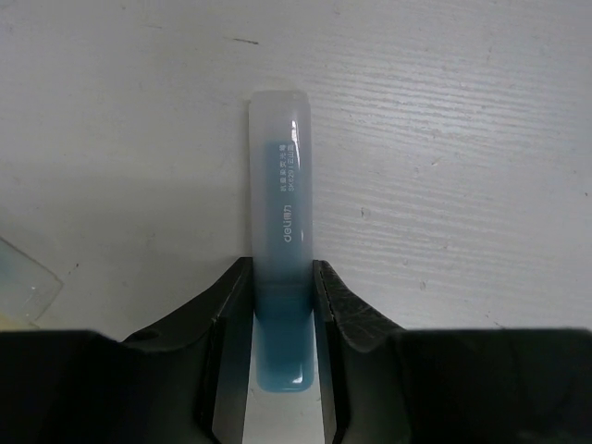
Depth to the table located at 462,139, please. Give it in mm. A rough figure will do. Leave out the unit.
147
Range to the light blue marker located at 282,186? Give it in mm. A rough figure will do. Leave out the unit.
135
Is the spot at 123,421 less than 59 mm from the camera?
Yep
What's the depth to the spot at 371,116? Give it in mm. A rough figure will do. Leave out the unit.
145
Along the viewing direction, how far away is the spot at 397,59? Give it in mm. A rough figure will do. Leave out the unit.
142
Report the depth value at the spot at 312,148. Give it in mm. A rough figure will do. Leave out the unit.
146
